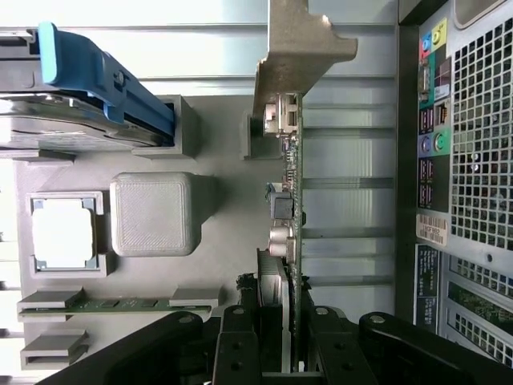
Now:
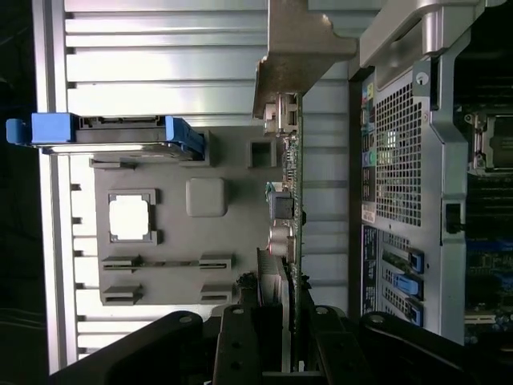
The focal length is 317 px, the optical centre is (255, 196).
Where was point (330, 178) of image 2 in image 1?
[366, 174]
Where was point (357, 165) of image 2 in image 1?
[410, 155]
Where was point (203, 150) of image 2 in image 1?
[174, 130]
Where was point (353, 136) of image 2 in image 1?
[404, 111]
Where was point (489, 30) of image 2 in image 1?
out of view
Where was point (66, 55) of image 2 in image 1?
out of view
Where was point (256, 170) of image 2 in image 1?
[255, 162]
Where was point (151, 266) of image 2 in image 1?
[97, 309]
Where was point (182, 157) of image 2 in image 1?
[131, 139]
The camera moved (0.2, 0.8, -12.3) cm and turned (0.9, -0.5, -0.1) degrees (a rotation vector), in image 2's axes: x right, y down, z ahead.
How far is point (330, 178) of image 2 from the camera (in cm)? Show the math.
In image 1: (366, 174)
Lens distortion: small
Corrected for the turn = (366, 174) rotated by (-0.9, 0.5, 0.1) degrees = (369, 179)
Disparity in x = 369 − 330 = 39 px
Pixels from centre = 369 − 255 = 114 px
Depth = (focal length × move right − pixels from centre × move ahead) ÷ disparity = (317 × 0.2 − 114 × (-12.3)) ÷ 39 = (63.4 − (-1402.2)) ÷ 39 = 1465.6 ÷ 39 = 37.6 cm
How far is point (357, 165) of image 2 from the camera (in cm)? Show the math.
In image 1: (410, 155)
Lens distortion: small
Corrected for the turn = (410, 155) rotated by (-0.9, 0.5, 0.1) degrees = (413, 160)
Disparity in x = 413 − 357 = 56 px
Pixels from centre = 413 − 255 = 158 px
Depth = (focal length × move right − pixels from centre × move ahead) ÷ disparity = (317 × 0.2 − 158 × (-12.3)) ÷ 56 = (63.4 − (-1943.4)) ÷ 56 = 2006.8 ÷ 56 = 35.8 cm
